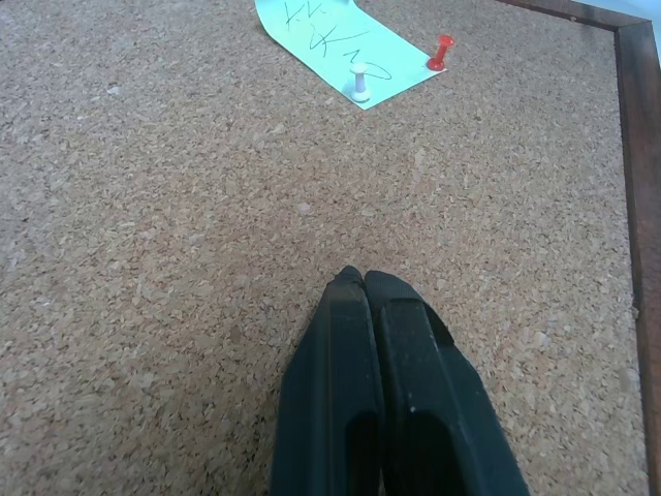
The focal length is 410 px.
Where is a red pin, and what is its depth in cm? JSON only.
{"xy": [435, 64], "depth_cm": 17.0}
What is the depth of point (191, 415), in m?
0.086
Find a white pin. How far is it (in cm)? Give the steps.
Pixel: (362, 93)
Edges: (359, 63), (361, 101)
Apparent size = √((361 - 359)² + (101 - 63)²) = 38 px
Actual size ≈ 1.4 cm
Depth = focal length · actual size / apparent size = 410 · 1.4 / 38 = 15.1 cm
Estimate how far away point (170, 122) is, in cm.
13.7
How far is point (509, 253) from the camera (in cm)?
11.9
